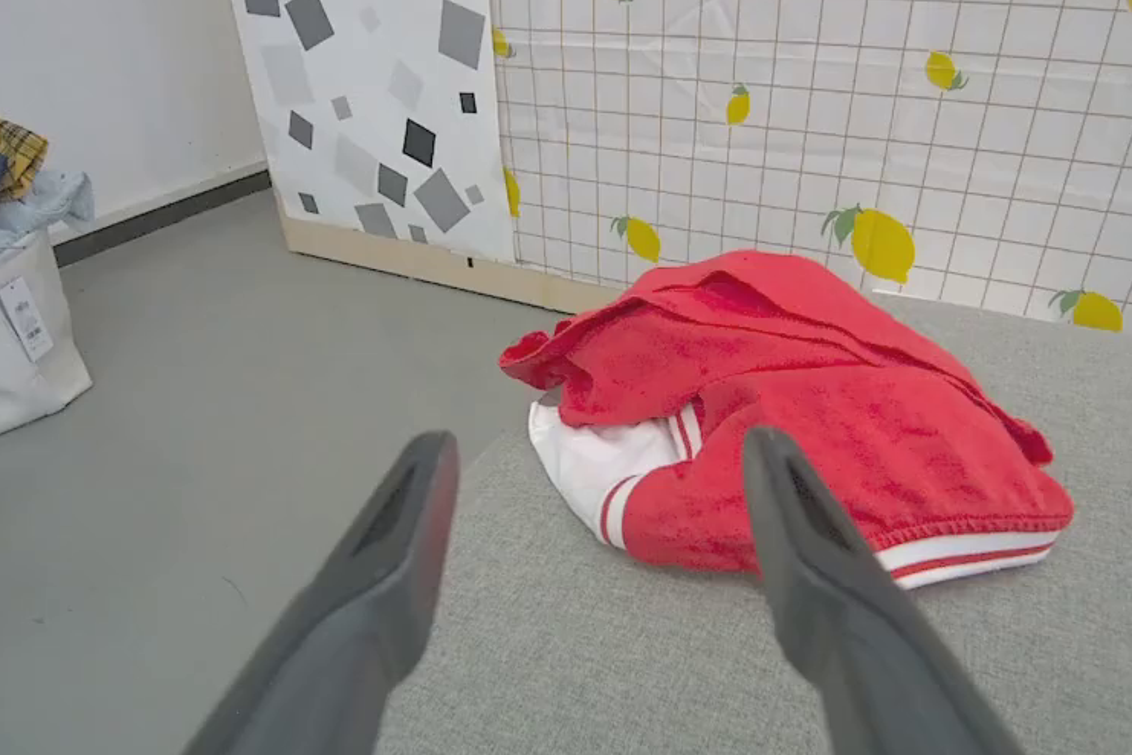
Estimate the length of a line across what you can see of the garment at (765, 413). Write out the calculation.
Real size ≈ 21.7 cm
Edges: (561, 396), (1040, 436)
Apparent size = √((1040 - 561)² + (436 - 396)²) = 481 px
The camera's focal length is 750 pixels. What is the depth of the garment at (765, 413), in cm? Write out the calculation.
Distance = focal length × real size / apparent size = 750 × 21.7 / 481 = 33.8 cm
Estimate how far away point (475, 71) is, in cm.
113.5
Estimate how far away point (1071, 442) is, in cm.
34.5
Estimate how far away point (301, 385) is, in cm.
116.5
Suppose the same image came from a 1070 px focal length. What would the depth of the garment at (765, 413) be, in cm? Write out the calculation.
Distance = focal length × real size / apparent size = 1070 × 21.7 / 481 = 48.3 cm
